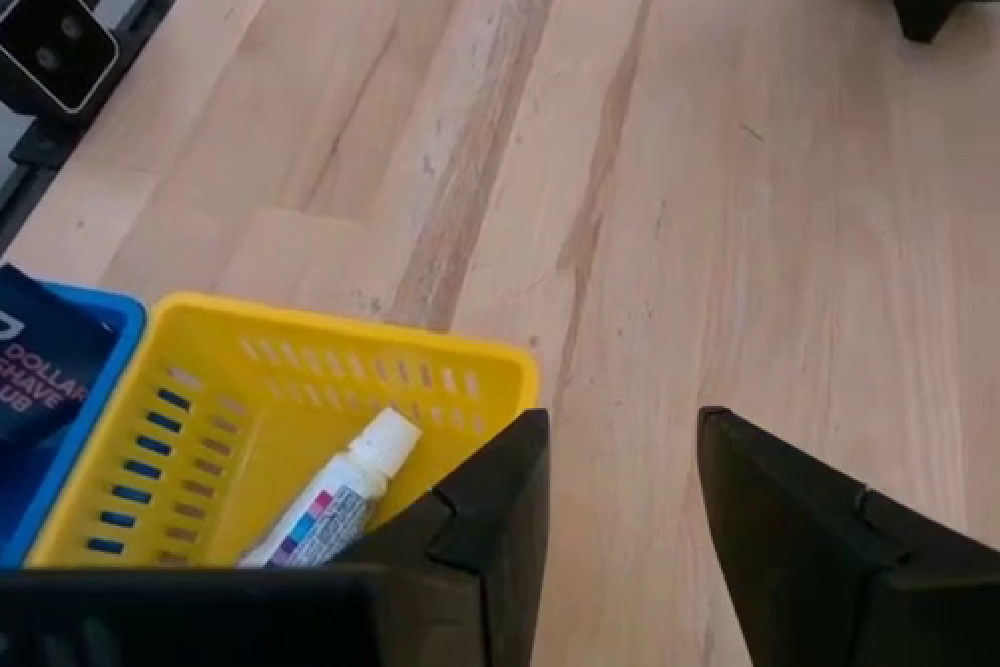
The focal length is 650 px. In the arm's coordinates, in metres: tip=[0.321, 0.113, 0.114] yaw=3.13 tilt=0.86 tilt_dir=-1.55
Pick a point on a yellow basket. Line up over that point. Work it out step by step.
Yellow basket: pixel (260, 382)
Where the gripper would land: (606, 551)
Gap right in the image ≈ -0.114 m
Gap up in the image ≈ 0.049 m
Image right, in the arm's axes = (cos(yaw), sin(yaw)) = (cos(3.13), sin(3.13)) = (-1.000, 0.012)
Image up, in the arm's axes = (-sin(yaw), cos(yaw)) = (-0.012, -1.000)
Move = gap right × image right + gap up × image up = -0.114 × (-1.000, 0.012) + 0.049 × (-0.012, -1.000) = (0.113, -0.050) m
Goal = tip + move = (0.321, 0.113) + (0.113, -0.050) = (0.434, 0.063) m
Length of the move = √(0.113² + (-0.050)²) = 0.124 m
Already lined up (within 0.02 m)? 0.124 ≥ 0.02, so no
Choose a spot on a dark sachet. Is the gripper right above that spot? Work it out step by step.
Dark sachet: pixel (5, 378)
Where the gripper would land: (606, 551)
Gap right in the image ≈ -0.173 m
Gap up in the image ≈ 0.038 m
Image right, in the arm's axes = (cos(yaw), sin(yaw)) = (cos(3.13), sin(3.13)) = (-1.000, 0.012)
Image up, in the arm's axes = (-sin(yaw), cos(yaw)) = (-0.012, -1.000)
Move = gap right × image right + gap up × image up = -0.173 × (-1.000, 0.012) + 0.038 × (-0.012, -1.000) = (0.173, -0.040) m
Goal = tip + move = (0.321, 0.113) + (0.173, -0.040) = (0.494, 0.073) m
Length of the move = √(0.173² + (-0.040)²) = 0.178 m
Lined up (within 0.02 m)? 0.178 ≥ 0.02, so no
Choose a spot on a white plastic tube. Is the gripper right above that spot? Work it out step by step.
White plastic tube: pixel (322, 523)
Where the gripper would land: (606, 551)
Gap right in the image ≈ -0.084 m
Gap up in the image ≈ 0.003 m
Image right, in the arm's axes = (cos(yaw), sin(yaw)) = (cos(3.13), sin(3.13)) = (-1.000, 0.012)
Image up, in the arm's axes = (-sin(yaw), cos(yaw)) = (-0.012, -1.000)
Move = gap right × image right + gap up × image up = -0.084 × (-1.000, 0.012) + 0.003 × (-0.012, -1.000) = (0.084, -0.004) m
Goal = tip + move = (0.321, 0.113) + (0.084, -0.004) = (0.405, 0.109) m
Length of the move = √(0.084² + (-0.004)²) = 0.084 m
Lined up (within 0.02 m)? 0.084 ≥ 0.02, so no
